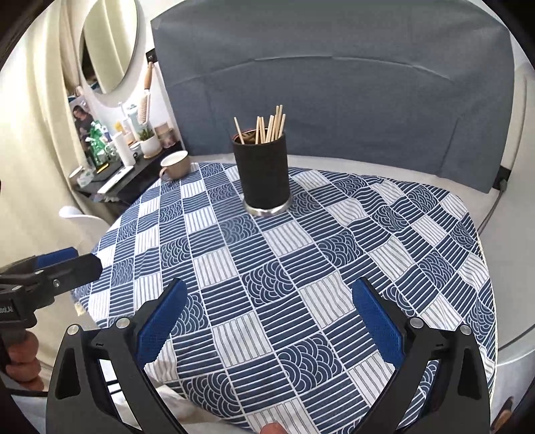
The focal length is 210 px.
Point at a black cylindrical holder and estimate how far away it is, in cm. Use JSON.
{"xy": [262, 165], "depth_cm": 37.4}
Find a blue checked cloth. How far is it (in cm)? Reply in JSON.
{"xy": [270, 339], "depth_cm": 25.9}
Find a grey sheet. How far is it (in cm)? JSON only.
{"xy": [402, 83], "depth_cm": 34.2}
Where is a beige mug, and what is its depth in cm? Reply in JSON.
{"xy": [177, 165], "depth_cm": 59.2}
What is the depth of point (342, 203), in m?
0.448
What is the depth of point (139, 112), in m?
0.559
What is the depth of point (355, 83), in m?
0.398
